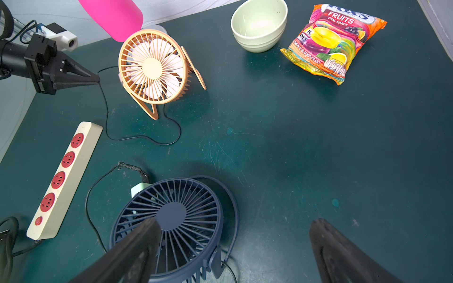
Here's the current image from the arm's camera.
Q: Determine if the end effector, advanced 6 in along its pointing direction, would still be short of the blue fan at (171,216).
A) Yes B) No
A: B)
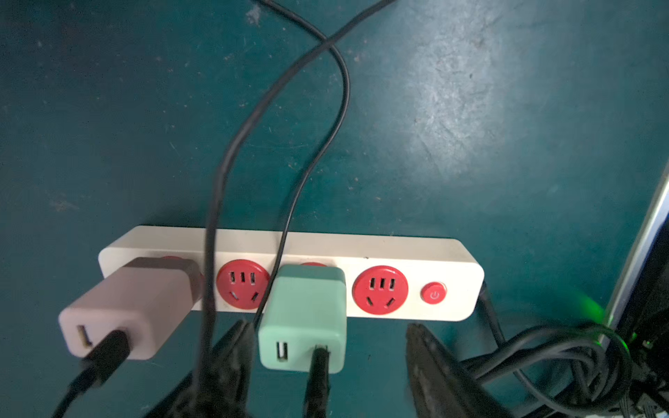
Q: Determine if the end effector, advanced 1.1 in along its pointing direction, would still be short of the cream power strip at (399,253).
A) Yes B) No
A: A)
